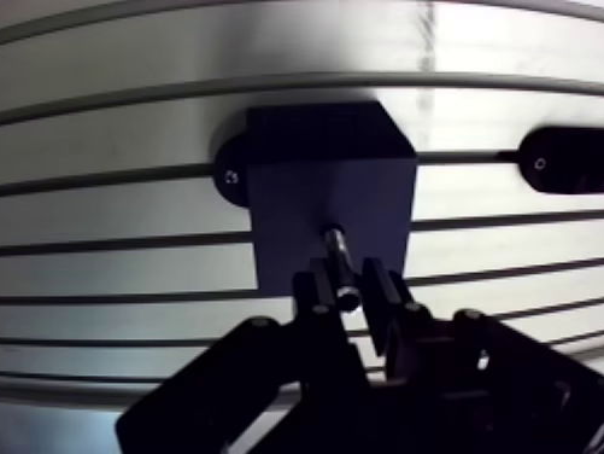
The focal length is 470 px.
> Which one is more distant from the lens: pixel (106, 51) or pixel (433, 230)? Reply in plain English.
Depth comparison of pixel (106, 51) and pixel (433, 230): the farther is pixel (433, 230).
> Based on this photo, what's the distance between pixel (59, 361) and pixel (106, 51) (meters)? Reply in plain English.
The estimated distance from pixel (106, 51) to pixel (59, 361) is 0.278 meters.
> If you measured from the camera, would pixel (59, 361) or pixel (390, 184) be closer? Reply in plain English.
In the comparison between pixel (59, 361) and pixel (390, 184), the closer to the camera is pixel (390, 184).
> Is pixel (443, 155) or is pixel (551, 27) the farther one from the camera? Reply in plain English.
Between pixel (443, 155) and pixel (551, 27), the greater distance from the camera belongs to pixel (443, 155).
> Give the depth of pixel (494, 41) relative to the camera. [meters] Reply in plain English.
Seen from the camera, pixel (494, 41) lies at a depth of 0.232 meters.
